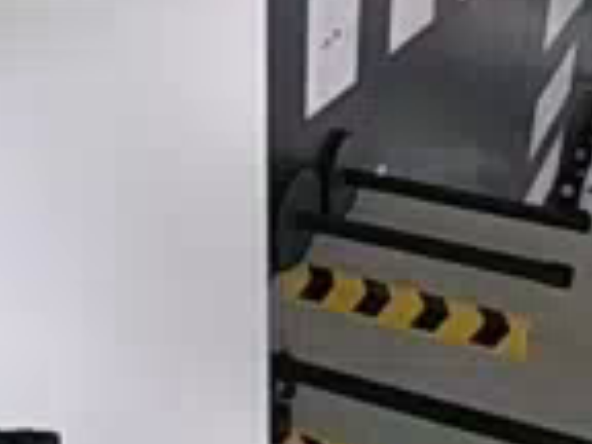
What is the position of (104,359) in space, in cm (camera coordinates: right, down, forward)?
(-12.8, 9.4, 63.5)

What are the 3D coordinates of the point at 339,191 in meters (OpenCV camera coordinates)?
(0.161, -0.111, 3.165)

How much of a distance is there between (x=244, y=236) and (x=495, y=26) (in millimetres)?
4477

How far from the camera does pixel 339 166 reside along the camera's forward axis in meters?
3.11

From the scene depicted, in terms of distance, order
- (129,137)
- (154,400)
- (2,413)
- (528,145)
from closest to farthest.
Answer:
(2,413) < (129,137) < (154,400) < (528,145)

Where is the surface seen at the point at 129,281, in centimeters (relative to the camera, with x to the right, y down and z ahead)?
(-11.3, 4.1, 64.1)

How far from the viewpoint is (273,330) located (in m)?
2.95

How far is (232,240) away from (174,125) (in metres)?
0.15

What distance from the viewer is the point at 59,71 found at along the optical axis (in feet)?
1.71

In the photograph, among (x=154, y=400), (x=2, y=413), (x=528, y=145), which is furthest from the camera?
(x=528, y=145)

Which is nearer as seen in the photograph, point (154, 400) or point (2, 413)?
point (2, 413)

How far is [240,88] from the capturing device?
72.1 cm

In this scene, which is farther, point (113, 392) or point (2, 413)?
point (113, 392)

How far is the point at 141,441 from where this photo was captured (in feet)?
2.31

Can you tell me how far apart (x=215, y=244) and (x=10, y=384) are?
0.23 metres

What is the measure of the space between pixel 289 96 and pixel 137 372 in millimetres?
2034

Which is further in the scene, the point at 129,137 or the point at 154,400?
the point at 154,400

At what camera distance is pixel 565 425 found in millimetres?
2659

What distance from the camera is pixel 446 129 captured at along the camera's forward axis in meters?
4.47

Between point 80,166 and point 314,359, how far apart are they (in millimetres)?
2475

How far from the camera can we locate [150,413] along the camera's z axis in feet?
2.31

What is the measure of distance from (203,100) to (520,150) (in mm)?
6294

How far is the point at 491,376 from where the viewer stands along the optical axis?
2.72m
